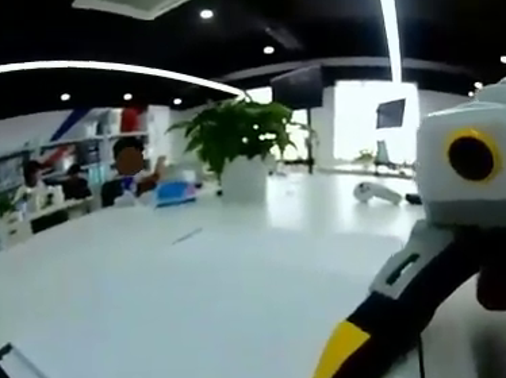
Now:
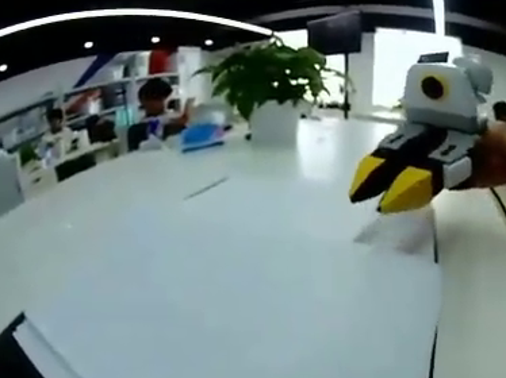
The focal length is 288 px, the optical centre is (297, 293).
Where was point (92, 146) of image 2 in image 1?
[66, 203]
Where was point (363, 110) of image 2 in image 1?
[325, 163]
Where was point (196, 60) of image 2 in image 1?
[166, 119]
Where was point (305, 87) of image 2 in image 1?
[272, 141]
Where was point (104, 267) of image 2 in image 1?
[89, 304]
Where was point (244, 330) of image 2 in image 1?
[231, 350]
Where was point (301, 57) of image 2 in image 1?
[267, 112]
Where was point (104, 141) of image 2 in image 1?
[78, 198]
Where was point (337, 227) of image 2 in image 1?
[310, 264]
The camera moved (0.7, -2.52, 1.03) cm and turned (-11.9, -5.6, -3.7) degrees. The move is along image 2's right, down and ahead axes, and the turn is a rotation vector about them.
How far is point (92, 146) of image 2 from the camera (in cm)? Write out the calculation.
Same point in image 1: (66, 203)
Lens distortion: too large to triangulate
Estimated depth ~ 208.5 cm
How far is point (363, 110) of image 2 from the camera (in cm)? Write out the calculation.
Same point in image 1: (325, 163)
Lens distortion: too large to triangulate
Estimated depth ~ 405.7 cm
